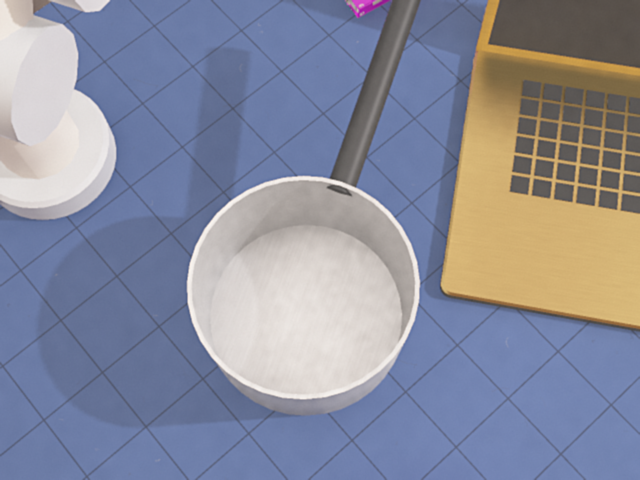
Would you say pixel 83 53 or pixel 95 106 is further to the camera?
pixel 83 53

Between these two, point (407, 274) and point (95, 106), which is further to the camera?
point (95, 106)

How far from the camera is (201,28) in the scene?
829mm

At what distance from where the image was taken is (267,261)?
746mm

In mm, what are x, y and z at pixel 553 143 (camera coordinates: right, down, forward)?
(205, -85, 772)

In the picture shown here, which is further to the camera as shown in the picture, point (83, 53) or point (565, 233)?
point (83, 53)

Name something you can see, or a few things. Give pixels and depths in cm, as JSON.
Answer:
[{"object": "pot", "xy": [311, 271], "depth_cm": 74.3}]

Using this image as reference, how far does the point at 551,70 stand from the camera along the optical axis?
0.797m

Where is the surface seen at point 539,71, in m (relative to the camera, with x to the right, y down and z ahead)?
(0.199, -0.153, 0.797)

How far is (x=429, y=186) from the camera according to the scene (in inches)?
30.42

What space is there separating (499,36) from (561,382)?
12.14 inches

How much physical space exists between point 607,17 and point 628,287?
0.230 meters

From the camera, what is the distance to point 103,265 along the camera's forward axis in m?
0.750

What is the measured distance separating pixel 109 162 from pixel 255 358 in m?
0.213

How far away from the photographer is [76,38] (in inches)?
32.51

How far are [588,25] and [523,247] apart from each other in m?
0.202

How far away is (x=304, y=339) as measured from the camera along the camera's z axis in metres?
0.723

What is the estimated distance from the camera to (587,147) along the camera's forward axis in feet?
2.526
